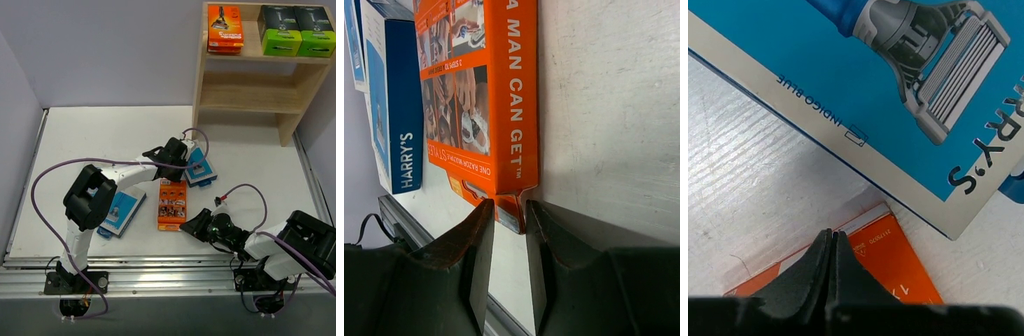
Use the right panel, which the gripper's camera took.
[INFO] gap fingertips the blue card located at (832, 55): 74 millimeters.
